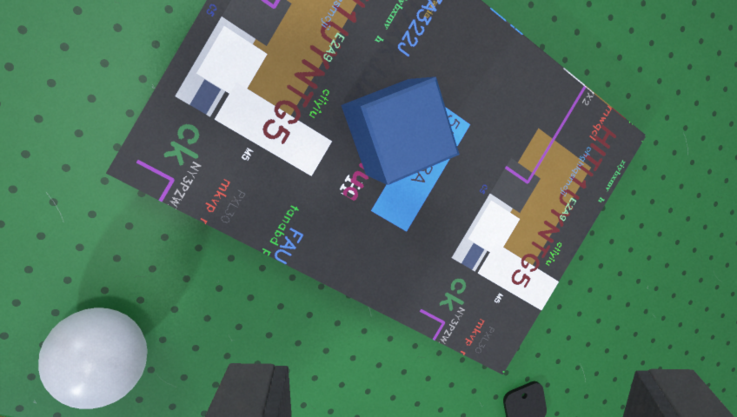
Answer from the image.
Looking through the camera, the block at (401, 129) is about 9 inches away.
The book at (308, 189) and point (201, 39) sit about 3 inches from each other.
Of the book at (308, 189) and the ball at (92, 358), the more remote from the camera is the book.
